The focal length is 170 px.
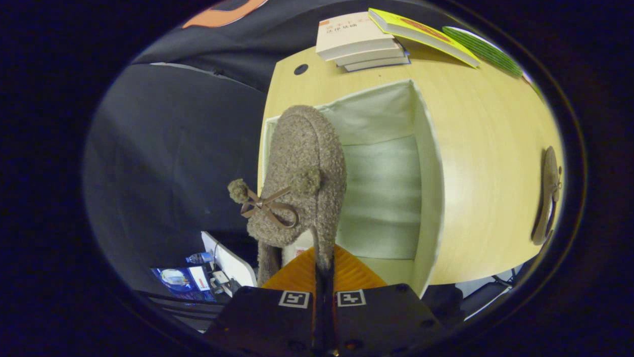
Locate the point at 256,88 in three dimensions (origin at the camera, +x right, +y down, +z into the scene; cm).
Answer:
(-35.8, -60.6, 79.4)

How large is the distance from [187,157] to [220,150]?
188mm

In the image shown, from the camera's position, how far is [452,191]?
0.216 meters

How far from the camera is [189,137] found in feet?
1.944

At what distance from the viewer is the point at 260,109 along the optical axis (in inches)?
33.41

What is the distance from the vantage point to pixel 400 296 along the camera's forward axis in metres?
0.052

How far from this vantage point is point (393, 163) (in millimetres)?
275

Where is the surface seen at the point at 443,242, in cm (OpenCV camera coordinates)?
(22.8, 13.2, 21.3)

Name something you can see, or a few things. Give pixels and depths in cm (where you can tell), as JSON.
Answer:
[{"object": "yellow book", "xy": [424, 34]}, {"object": "wooden table", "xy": [489, 163]}, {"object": "brown fuzzy shoe", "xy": [302, 183]}, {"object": "bottle", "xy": [199, 257], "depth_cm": 57.6}, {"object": "open white storage box", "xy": [383, 198], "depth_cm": 28.1}]

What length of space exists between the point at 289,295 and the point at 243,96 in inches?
38.28

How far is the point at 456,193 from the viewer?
211mm

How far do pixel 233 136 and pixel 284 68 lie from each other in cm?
48.3

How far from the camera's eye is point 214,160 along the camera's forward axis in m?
0.739

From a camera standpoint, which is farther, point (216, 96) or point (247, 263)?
point (216, 96)

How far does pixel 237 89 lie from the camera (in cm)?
69.0

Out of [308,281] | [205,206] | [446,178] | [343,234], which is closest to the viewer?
[308,281]

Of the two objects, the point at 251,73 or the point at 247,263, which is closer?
the point at 247,263

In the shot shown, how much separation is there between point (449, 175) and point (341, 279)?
0.883 ft
